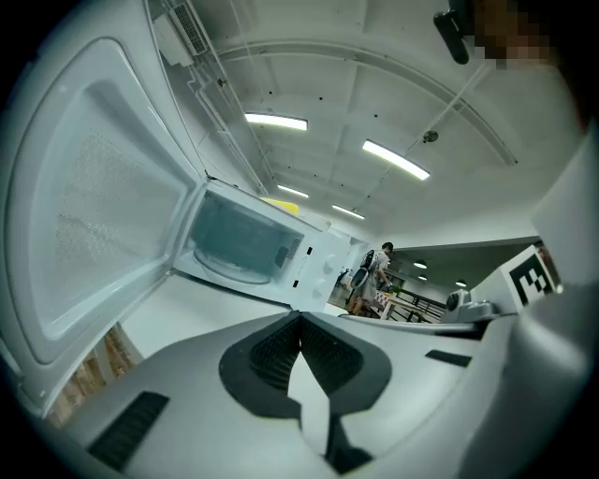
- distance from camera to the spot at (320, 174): 446 cm
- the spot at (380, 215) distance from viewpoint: 509 cm
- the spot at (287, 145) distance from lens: 359 cm
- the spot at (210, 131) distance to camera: 257 cm
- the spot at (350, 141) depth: 276 cm
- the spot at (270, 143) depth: 369 cm
